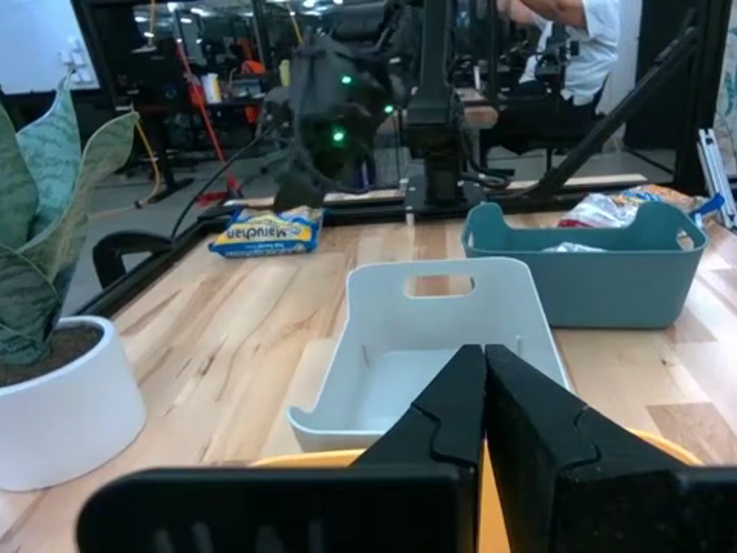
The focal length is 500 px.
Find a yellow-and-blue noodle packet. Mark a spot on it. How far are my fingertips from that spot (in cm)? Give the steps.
Where the fingertips would meet: at (480, 368), depth ~ 11.0 cm
Yellow-and-blue noodle packet: at (264, 232), depth ~ 65.4 cm
Forward = object depth - fingertip depth = 65.4 - 11.0 = 54.4 cm
Right of the fingertips ~ -23.3 cm
Down from the fingertips ~ -8.3 cm
Distance = sqrt(forward**2 + right**2 + down**2) = sqrt(54.4**2 + (-23.3)**2 + (-8.3)**2) = 59.8 cm
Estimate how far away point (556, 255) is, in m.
0.40
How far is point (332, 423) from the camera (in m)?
0.30
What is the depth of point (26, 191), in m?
0.29
